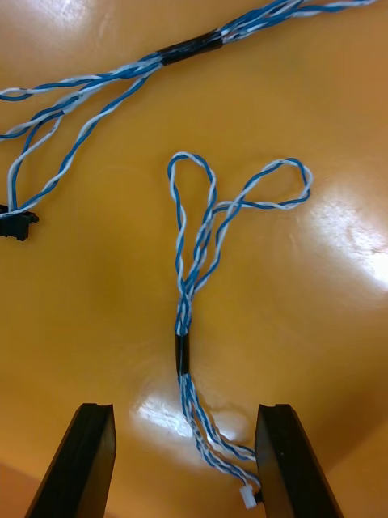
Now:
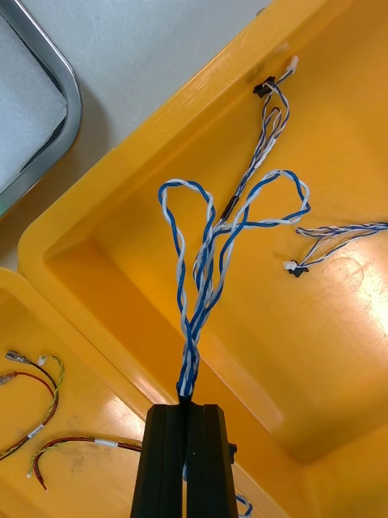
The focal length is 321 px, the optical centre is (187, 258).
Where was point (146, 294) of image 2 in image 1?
out of view
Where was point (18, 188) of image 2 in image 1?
out of view
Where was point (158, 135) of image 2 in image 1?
out of view
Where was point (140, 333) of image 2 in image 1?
out of view
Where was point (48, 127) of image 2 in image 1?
out of view
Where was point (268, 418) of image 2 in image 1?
[123, 506]
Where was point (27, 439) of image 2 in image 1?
out of view
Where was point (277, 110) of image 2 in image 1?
out of view
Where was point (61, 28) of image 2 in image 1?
out of view
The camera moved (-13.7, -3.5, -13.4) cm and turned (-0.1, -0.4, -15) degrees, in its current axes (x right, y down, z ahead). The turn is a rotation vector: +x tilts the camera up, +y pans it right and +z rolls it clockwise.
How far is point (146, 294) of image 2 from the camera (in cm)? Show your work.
Same point in image 1: out of view, so can't triangulate
Estimated depth ≈ 26.1 cm
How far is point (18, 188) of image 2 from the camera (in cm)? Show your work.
Same point in image 1: out of view, so can't triangulate
Estimated depth ≈ 20.7 cm
